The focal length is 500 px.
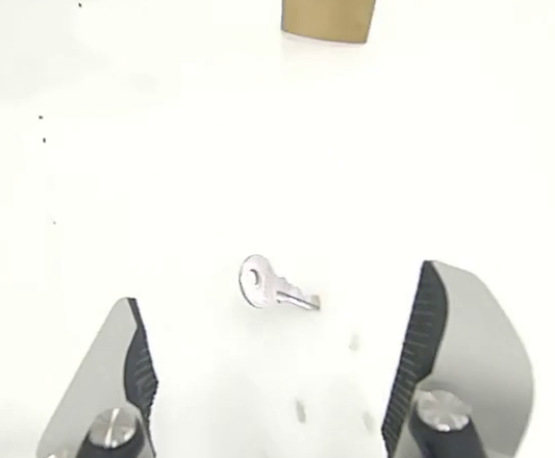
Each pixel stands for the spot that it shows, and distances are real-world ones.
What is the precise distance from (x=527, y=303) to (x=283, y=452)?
113 mm

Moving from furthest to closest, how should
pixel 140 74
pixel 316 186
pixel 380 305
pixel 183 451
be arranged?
1. pixel 140 74
2. pixel 316 186
3. pixel 380 305
4. pixel 183 451

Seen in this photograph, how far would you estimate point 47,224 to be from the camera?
212 mm

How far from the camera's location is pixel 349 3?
0.26m

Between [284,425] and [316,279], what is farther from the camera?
[316,279]

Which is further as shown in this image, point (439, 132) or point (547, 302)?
point (439, 132)

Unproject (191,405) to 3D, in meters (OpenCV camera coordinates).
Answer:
(-0.032, 0.064, 0.175)

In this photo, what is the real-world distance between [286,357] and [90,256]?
0.09 metres

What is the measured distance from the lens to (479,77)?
0.26 m

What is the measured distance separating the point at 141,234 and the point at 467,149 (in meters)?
0.15

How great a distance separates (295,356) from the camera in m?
0.19

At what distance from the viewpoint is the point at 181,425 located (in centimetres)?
17.1

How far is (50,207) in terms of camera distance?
0.22m

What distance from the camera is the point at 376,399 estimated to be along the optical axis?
0.18 metres

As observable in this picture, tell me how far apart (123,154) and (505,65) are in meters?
0.19

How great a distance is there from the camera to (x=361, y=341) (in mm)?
191

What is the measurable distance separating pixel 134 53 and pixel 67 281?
12.8 cm

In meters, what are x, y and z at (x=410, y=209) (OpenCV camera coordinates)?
(0.056, -0.008, 0.221)

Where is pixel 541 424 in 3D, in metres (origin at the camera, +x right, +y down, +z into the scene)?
(0.096, 0.070, 0.179)

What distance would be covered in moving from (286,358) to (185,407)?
4.2cm

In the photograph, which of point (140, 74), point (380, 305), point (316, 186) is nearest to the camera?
point (380, 305)

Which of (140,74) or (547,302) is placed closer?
(547,302)

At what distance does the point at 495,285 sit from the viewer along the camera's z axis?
20.5 cm
